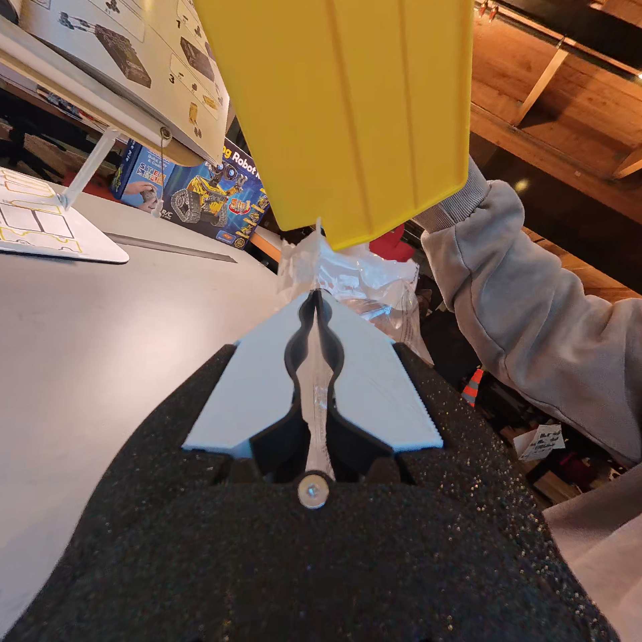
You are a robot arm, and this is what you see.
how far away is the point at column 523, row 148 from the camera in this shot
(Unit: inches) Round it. 127 inches
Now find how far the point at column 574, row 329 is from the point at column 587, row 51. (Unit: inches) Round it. 124 inches
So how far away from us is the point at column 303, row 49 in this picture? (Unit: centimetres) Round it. 11 centimetres
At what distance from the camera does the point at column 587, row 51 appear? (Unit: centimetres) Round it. 200 centimetres
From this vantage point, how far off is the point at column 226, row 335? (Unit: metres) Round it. 0.35 metres
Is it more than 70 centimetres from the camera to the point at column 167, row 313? Nope
